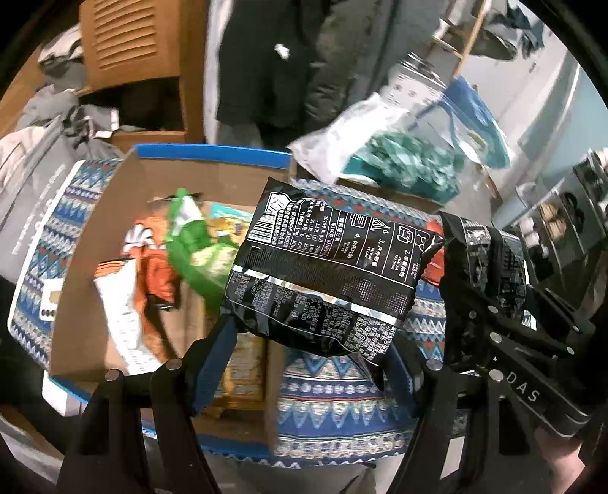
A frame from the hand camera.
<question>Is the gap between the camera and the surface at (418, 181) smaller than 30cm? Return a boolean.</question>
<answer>False</answer>
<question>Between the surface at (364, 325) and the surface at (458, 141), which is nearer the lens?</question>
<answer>The surface at (364, 325).</answer>
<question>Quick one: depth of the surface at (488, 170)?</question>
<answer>Approximately 132.4cm.</answer>
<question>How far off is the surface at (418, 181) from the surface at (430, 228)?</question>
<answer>Approximately 22.8cm.</answer>
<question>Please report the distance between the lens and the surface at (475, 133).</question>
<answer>Approximately 36.1cm.</answer>
